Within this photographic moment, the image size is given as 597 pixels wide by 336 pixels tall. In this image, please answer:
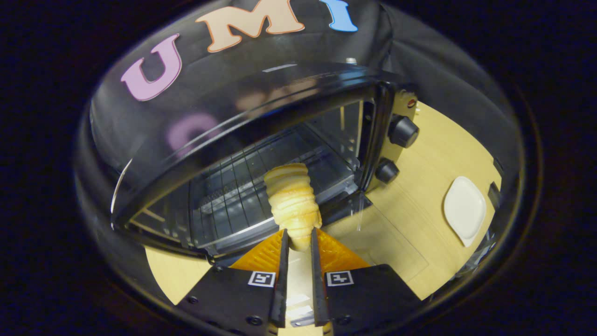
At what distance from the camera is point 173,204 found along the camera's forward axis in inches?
5.79

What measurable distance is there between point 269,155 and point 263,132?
21.4 cm

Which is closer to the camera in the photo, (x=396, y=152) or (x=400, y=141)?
(x=400, y=141)

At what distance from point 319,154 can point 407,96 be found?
18.5 cm

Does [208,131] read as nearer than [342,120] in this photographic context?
Yes

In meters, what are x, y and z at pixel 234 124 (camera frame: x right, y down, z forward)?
(-0.034, -0.028, 0.067)

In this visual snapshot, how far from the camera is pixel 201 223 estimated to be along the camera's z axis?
0.604 feet

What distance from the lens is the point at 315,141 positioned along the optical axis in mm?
272

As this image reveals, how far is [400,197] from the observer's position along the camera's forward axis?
0.743 feet

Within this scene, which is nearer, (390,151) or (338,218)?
(390,151)

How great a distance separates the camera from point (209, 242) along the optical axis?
0.537 feet

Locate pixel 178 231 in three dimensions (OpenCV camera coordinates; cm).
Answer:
(-15.2, 8.0, 12.8)

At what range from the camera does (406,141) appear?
12.2 cm

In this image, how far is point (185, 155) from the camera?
6.0 centimetres

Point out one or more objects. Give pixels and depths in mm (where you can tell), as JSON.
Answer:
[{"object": "wire rack", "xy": [233, 196]}, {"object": "open black toaster oven", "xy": [261, 154], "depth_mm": 291}, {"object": "golden ridged pastry roll", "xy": [293, 201], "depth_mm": 146}]

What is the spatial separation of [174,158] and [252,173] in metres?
0.204

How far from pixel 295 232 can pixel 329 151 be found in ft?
0.540

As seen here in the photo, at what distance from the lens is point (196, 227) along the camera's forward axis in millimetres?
167
